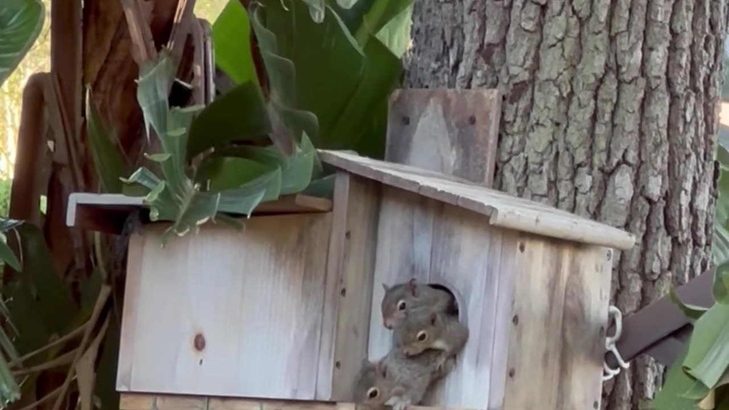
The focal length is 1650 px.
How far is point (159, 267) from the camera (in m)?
1.964
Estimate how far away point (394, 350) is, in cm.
183.2
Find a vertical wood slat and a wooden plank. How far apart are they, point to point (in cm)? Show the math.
Vertical wood slat: at (348, 285), depth ≈ 186.0 cm
Wooden plank: at (484, 202), depth ≈ 173.8 cm
Difference across the image ≈ 17.2 cm
Depth difference = 186.0 − 173.8 = 12.2 cm
Straight-line distance = √(difference across the image² + depth difference²) = √(17.2² + 12.2²) = 21.1 cm
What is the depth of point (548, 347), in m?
1.854
